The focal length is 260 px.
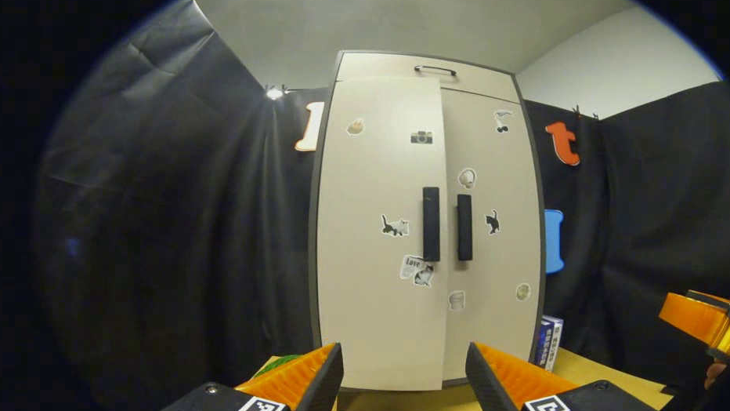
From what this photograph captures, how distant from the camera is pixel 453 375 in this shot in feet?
1.328

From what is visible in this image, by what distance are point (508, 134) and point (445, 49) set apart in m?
1.856

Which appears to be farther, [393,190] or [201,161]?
[201,161]

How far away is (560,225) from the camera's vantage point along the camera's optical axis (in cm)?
83.2

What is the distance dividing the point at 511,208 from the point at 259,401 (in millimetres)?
564

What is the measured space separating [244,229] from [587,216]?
4.744 feet

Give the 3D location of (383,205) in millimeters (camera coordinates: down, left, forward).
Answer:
(1, -32, 443)

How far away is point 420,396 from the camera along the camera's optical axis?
453mm

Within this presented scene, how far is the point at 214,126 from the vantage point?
696mm

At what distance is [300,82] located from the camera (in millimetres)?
1295

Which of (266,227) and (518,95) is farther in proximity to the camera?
(266,227)

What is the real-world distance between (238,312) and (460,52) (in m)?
2.540

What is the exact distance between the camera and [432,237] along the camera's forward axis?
0.389m

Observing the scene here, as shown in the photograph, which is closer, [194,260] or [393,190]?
[393,190]

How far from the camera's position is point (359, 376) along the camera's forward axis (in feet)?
1.178

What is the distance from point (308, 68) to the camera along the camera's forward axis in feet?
4.436

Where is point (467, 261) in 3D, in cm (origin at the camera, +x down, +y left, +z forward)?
(12.5, -20.5, 45.7)

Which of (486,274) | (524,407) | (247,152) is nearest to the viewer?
(524,407)

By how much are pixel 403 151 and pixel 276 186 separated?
717 mm

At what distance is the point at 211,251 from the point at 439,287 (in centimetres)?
67.4

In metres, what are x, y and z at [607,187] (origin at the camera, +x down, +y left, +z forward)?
(-0.148, -1.098, 0.747)

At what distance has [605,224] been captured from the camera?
733 millimetres

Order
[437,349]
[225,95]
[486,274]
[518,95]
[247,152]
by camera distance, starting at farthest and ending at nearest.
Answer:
[247,152] → [225,95] → [518,95] → [486,274] → [437,349]
